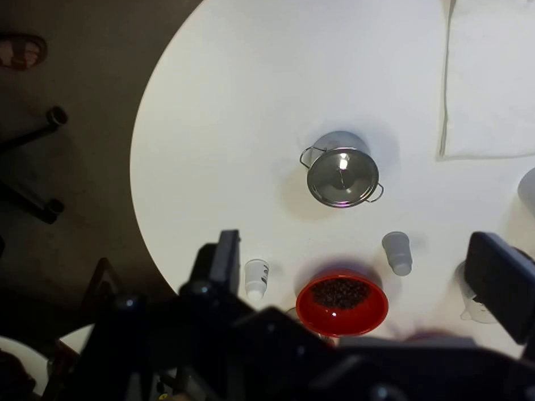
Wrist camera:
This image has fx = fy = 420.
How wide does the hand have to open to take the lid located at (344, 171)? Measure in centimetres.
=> 9.7
